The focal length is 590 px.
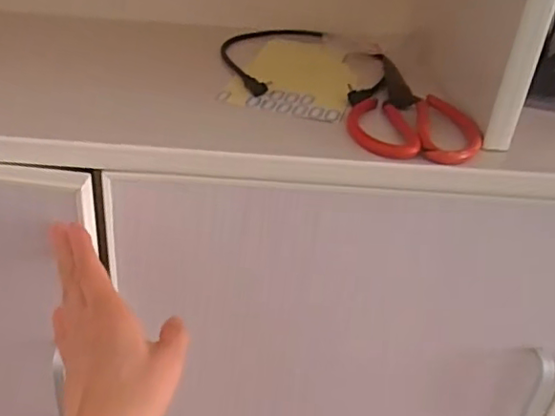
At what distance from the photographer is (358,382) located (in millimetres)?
541

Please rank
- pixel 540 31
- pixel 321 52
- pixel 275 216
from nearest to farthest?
1. pixel 540 31
2. pixel 275 216
3. pixel 321 52

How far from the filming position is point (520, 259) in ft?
1.557

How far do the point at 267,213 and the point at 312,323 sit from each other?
0.380 ft

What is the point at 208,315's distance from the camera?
0.501 m

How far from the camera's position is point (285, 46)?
61.5 centimetres

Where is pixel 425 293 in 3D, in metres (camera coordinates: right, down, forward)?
(0.122, 0.071, 0.494)

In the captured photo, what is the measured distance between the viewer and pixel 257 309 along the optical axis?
0.501 metres

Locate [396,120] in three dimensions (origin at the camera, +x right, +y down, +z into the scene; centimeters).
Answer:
(9.5, -7.0, 47.6)

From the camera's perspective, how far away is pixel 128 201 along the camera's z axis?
43.3cm

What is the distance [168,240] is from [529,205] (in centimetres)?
27.5

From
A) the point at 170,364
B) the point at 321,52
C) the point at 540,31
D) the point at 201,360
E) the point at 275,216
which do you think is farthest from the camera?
the point at 321,52

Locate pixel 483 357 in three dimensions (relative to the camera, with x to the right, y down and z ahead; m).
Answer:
(0.181, 0.131, 0.527)

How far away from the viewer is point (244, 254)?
1.551ft

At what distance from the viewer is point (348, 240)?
1.528ft

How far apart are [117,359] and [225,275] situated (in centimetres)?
15.9

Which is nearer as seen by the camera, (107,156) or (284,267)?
(107,156)

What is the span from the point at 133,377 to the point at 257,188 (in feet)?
0.560

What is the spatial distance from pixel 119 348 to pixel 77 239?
0.297ft

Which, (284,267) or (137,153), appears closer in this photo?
(137,153)

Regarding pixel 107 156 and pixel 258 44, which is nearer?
pixel 107 156

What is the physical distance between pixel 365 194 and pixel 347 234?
3.9 cm

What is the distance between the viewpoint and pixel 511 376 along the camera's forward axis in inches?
20.92
